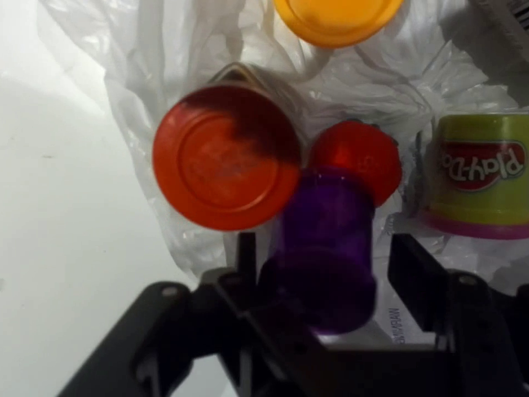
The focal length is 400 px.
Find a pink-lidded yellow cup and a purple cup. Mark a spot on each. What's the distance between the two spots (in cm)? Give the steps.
Pink-lidded yellow cup: pixel (478, 208), depth ≈ 18.4 cm
Purple cup: pixel (317, 276), depth ≈ 14.4 cm
Difference across the image ≈ 8.3 cm
Depth difference = 18.4 - 14.4 = 4.0 cm
Distance = sqrt(difference across the image^2 + depth difference^2) = sqrt(8.3^2 + 4.0^2) = 9.2 cm
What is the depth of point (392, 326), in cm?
24.9
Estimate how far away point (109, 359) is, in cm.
8.9
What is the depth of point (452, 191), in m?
0.193
